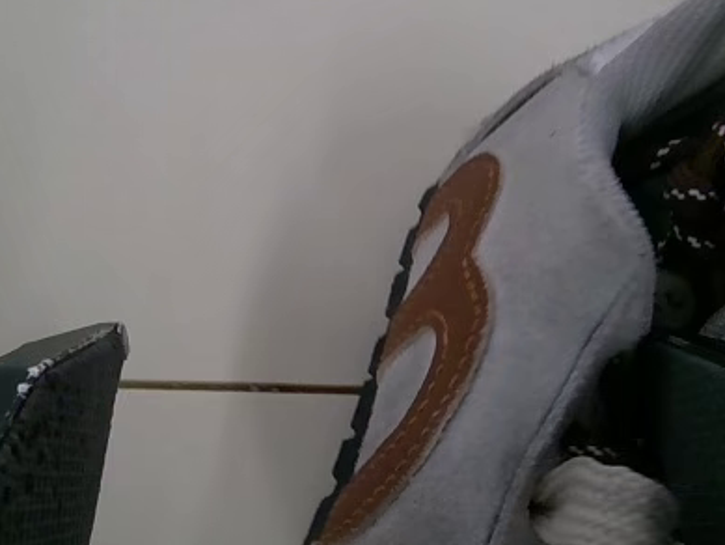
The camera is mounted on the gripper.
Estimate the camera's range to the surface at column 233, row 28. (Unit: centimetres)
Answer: Roughly 17.2 cm
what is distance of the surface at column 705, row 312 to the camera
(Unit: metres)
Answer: Roughly 0.100 m
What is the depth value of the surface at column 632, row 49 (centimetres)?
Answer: Roughly 9.6 cm
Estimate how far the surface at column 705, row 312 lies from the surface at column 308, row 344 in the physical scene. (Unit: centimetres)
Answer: Roughly 7.0 cm
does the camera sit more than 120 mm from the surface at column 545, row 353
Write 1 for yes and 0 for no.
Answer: 0
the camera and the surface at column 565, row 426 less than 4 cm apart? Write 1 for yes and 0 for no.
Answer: 0
